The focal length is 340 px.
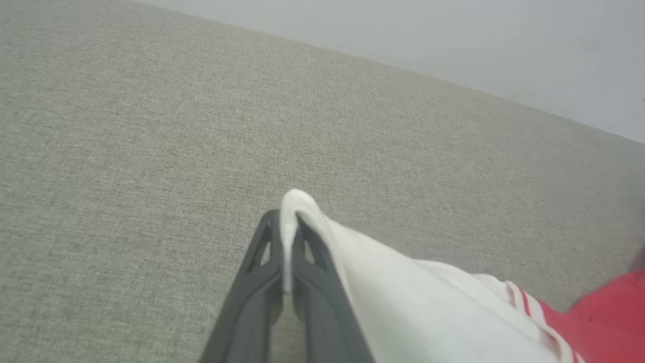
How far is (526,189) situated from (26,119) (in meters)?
0.350

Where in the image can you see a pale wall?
[414,10]

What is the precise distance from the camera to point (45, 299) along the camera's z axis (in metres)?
0.125

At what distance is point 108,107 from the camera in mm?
208

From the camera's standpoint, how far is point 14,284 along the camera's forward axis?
0.409ft

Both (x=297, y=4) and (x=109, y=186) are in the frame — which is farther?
(x=297, y=4)

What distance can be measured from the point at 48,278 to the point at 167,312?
5.2cm

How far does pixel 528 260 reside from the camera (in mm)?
222

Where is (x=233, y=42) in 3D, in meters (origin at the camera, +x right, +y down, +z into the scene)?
(-0.088, -0.136, 0.330)

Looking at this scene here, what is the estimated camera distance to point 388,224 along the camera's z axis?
0.207 metres

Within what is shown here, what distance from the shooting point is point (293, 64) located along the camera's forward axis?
1.070 ft

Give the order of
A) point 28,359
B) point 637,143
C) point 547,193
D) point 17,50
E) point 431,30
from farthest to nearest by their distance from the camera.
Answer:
point 431,30 > point 637,143 > point 547,193 > point 17,50 > point 28,359

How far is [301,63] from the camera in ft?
1.094

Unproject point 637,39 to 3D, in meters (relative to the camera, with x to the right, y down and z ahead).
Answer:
(0.551, -0.249, 0.615)

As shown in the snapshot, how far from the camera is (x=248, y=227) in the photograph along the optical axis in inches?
6.88

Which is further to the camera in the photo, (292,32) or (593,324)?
(292,32)

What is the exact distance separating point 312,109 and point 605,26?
0.621 m

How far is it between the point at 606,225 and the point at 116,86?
0.388 metres
